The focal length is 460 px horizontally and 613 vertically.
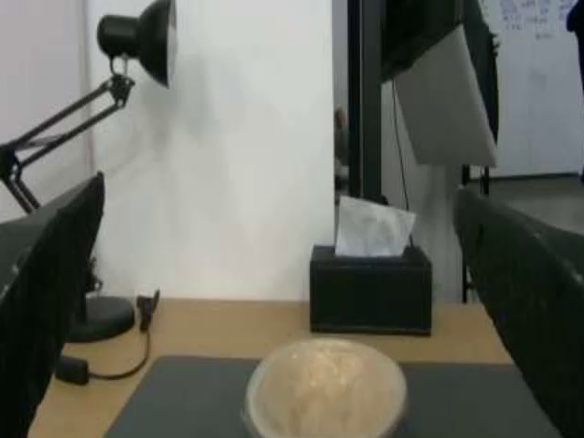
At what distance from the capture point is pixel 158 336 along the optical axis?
785 mm

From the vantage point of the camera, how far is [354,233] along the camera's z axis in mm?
828

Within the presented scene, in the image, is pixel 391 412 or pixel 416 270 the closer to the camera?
pixel 391 412

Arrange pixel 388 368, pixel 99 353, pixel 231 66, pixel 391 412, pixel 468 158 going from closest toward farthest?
pixel 391 412 → pixel 388 368 → pixel 99 353 → pixel 231 66 → pixel 468 158

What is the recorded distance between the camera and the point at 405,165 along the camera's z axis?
3.137m

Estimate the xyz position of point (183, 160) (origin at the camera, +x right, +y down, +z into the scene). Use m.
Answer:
(-0.234, -0.094, 0.957)

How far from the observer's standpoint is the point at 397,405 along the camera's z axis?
1.413 feet

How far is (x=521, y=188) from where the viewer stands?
2951 millimetres

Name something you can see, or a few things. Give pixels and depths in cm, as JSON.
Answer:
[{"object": "bowl", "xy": [326, 406], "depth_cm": 52.1}]

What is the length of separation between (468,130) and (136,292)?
1476 mm

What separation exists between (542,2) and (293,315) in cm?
263.0

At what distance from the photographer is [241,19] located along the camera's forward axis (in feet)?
3.021

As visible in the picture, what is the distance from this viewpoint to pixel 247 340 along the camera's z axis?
2.536 ft

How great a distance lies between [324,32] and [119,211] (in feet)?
1.717

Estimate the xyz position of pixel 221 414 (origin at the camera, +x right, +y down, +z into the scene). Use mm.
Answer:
(-88, 180, 560)

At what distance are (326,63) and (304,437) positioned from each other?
59.0cm

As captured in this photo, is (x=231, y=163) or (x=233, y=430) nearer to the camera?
(x=233, y=430)

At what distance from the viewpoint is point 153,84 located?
37.29 inches
